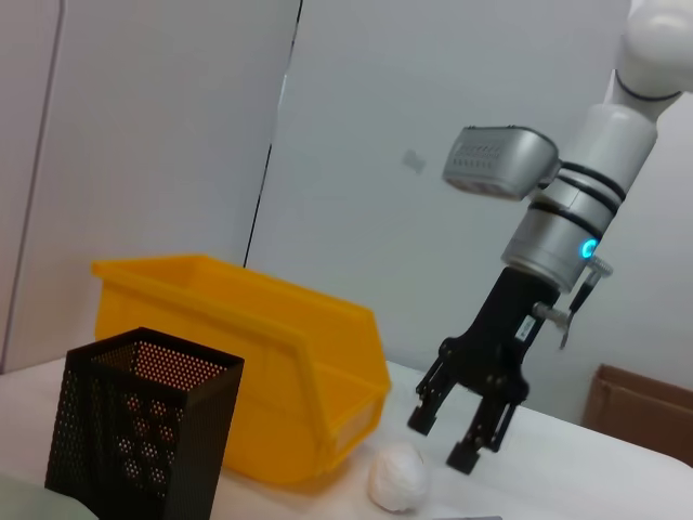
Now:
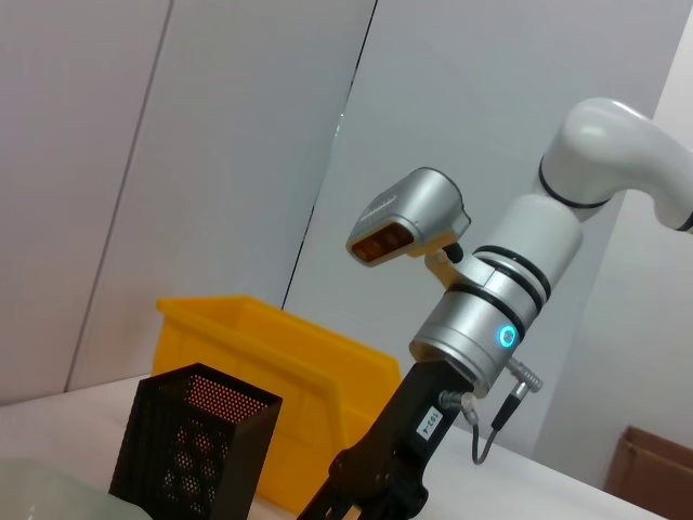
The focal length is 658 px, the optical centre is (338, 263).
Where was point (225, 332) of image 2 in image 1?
[174, 291]
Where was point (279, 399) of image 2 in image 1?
[241, 360]
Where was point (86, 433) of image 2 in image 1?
[25, 418]
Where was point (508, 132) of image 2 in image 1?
[471, 59]
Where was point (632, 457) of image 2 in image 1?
[607, 394]
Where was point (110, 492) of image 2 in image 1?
[47, 485]
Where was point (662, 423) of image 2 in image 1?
[633, 357]
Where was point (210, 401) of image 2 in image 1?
[160, 369]
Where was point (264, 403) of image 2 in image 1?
[224, 366]
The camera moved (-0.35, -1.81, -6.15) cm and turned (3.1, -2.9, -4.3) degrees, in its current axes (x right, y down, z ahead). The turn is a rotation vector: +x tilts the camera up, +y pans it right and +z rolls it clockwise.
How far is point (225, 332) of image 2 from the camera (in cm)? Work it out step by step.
In image 1: (174, 291)
Lens distortion: small
Corrected for the turn = (174, 291) rotated by (-3.1, 2.9, 4.3) degrees = (206, 315)
Shift in x = 206 - 225 = -19 px
Pixels from centre = 206 - 338 = -132 px
Depth = (focal length × move right - pixels from centre × move ahead) / shift = (658 × (-0.35) - (-132) × (-6.15)) / (-19) = (-230.3 - 811.8) / (-19) = -1042.1 / (-19) = 54.8 cm
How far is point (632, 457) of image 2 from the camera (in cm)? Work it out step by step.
In image 1: (607, 394)
Lens distortion: small
Corrected for the turn = (607, 394) rotated by (-3.1, 2.9, 4.3) degrees = (638, 457)
Shift in x = 638 - 632 = 6 px, too small to triangulate
Depth ≈ 257.3 cm
